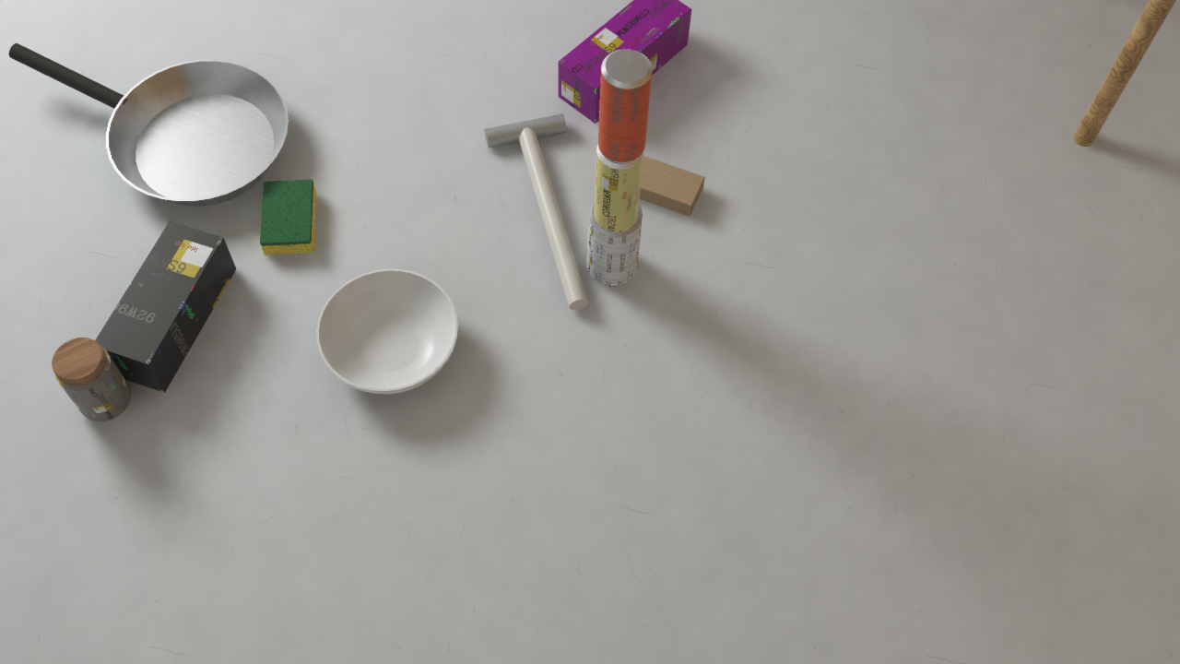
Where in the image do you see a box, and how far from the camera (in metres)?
[167, 305], 1.528 metres

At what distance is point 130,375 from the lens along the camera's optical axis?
154.1cm

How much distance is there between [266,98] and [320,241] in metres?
0.238

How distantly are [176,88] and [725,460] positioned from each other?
3.012 ft

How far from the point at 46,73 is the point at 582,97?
728 mm

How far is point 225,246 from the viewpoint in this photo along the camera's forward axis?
159.1cm

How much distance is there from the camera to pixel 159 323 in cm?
151.6

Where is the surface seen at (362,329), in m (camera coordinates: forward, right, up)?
(1.596, -0.286, 0.003)

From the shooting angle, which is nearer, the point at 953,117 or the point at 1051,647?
the point at 1051,647

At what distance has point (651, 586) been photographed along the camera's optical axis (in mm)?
1444

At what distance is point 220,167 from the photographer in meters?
1.717

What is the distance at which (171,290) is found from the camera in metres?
1.539

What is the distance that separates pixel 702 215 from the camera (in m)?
1.699

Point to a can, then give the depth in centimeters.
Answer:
(624, 105), 133.0 centimeters

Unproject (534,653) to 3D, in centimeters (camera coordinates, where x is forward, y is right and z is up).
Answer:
(140.3, -6.2, -35.5)

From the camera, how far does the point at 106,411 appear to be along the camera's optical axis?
1.508 metres

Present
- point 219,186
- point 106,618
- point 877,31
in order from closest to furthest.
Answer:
point 106,618
point 219,186
point 877,31

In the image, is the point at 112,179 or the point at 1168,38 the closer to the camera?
the point at 112,179

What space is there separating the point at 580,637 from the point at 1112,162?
3.260 feet
